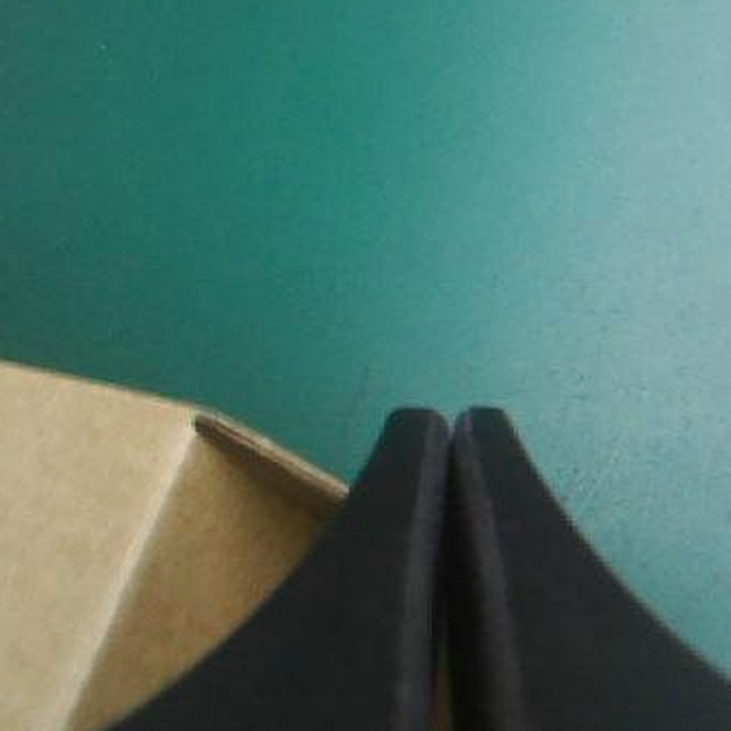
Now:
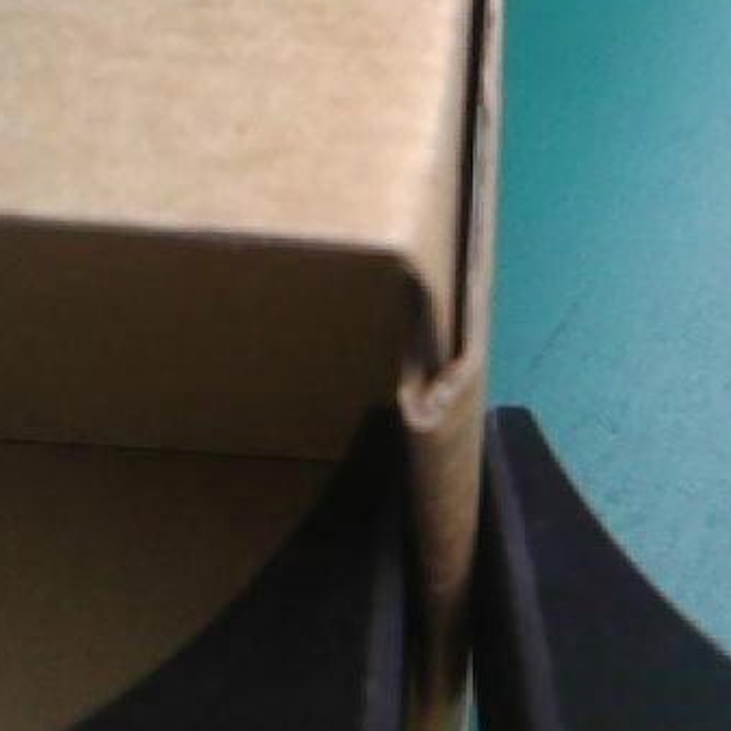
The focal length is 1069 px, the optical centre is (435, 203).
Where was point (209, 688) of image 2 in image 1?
on the gripper
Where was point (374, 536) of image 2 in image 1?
on the gripper
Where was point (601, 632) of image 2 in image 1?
on the gripper
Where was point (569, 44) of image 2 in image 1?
[346, 121]
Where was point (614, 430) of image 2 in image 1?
hidden
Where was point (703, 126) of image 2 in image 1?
[464, 186]
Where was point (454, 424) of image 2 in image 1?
moved
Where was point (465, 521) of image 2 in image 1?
on the gripper
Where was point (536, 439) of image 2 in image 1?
on the gripper
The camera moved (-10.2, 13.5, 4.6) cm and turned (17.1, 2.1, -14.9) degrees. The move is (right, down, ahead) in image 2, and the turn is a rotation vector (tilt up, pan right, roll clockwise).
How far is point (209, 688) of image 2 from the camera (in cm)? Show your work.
Same point in image 1: it moves with the camera, so can't triangulate
Estimated depth ≈ 6.7 cm
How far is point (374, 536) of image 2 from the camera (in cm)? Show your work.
Same point in image 1: it moves with the camera, so can't triangulate
Estimated depth ≈ 8.9 cm
